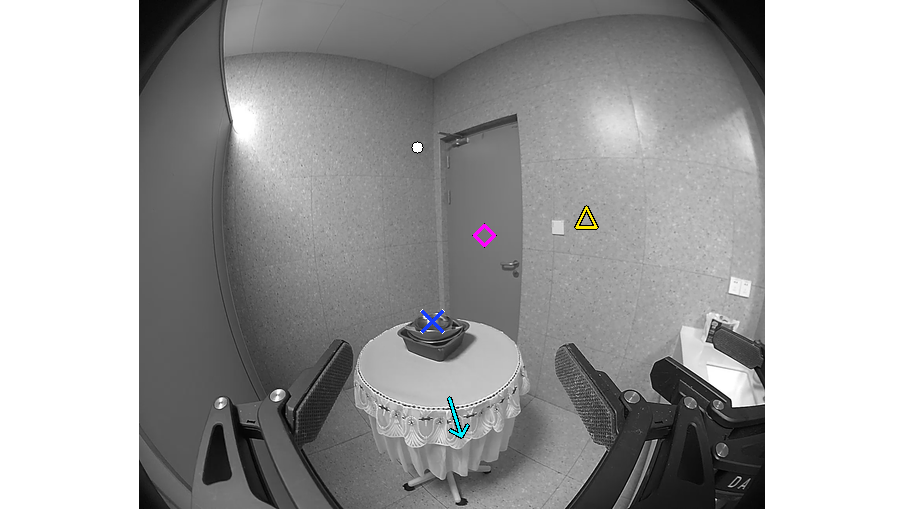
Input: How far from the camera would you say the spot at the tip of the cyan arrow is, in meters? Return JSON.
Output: {"value_m": 0.59}
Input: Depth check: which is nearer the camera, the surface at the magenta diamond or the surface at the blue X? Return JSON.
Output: {"value": "surface at the blue X"}
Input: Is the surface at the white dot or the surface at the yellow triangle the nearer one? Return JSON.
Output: {"value": "surface at the yellow triangle"}
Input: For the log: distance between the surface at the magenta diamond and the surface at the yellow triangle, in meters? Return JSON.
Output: {"value_m": 0.89}
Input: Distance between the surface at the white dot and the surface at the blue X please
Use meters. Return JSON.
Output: {"value_m": 1.74}
